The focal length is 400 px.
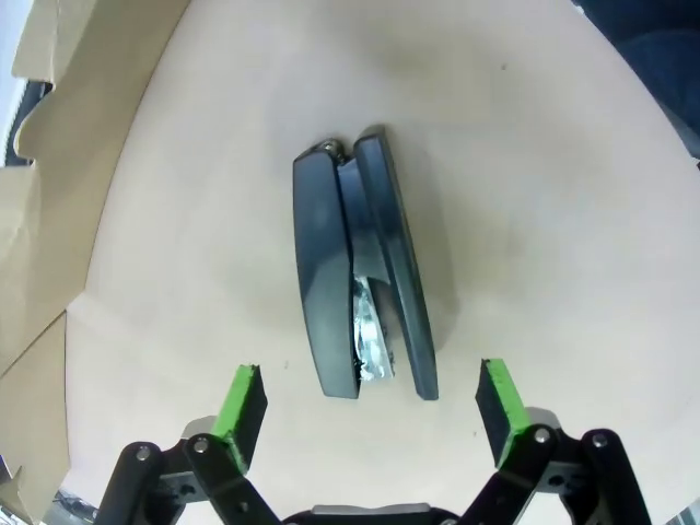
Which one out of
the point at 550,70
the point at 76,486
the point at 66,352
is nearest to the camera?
the point at 550,70

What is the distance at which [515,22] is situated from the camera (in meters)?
0.128

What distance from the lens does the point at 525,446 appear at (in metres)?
0.088

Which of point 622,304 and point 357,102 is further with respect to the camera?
point 622,304

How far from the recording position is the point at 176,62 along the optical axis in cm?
14.1

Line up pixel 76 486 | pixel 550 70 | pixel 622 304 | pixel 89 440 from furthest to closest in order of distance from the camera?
pixel 76 486 > pixel 89 440 > pixel 622 304 > pixel 550 70

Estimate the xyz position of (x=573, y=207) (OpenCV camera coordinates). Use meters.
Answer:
(0.104, -0.029, 0.161)

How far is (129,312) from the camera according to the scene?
0.197m

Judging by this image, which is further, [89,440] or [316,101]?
[89,440]

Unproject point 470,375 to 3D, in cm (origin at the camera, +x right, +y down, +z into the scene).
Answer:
(6.6, 5.8, 20.4)

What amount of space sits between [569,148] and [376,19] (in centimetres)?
9.9

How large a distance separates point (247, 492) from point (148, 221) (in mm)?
141

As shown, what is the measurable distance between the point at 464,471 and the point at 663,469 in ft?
0.760

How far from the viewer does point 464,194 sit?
0.530ft

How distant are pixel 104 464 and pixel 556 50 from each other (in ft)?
1.419

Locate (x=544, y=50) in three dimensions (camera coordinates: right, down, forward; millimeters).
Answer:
(81, -91, 132)

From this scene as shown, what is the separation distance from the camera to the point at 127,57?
4.48 inches

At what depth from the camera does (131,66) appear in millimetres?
121

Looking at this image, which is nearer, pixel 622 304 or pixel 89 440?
pixel 622 304

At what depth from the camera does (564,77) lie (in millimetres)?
136

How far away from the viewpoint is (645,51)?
0.408 feet

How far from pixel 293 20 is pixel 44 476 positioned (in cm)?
36.9

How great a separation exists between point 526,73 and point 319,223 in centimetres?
10.6
